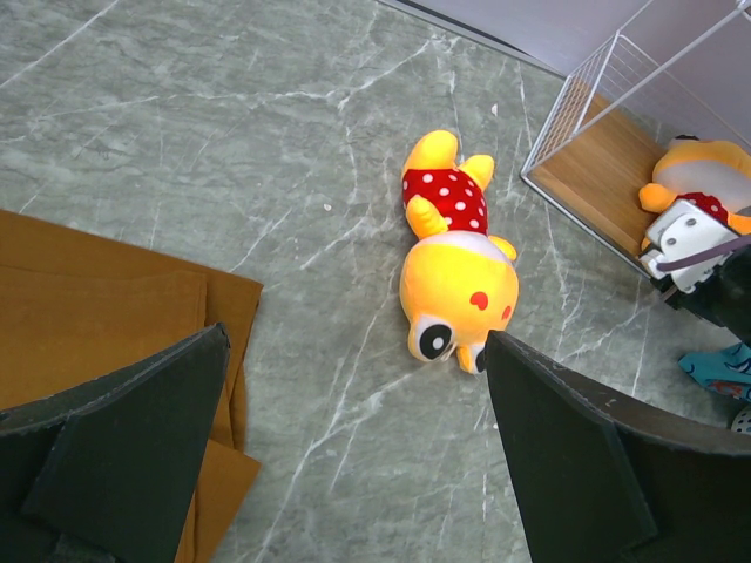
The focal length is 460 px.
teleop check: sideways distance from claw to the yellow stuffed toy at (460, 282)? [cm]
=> Right 7.0 cm.
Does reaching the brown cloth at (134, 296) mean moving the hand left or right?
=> Left.
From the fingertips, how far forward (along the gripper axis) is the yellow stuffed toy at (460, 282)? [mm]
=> 146 mm.
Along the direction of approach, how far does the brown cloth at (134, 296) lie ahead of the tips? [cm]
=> 10.2 cm.
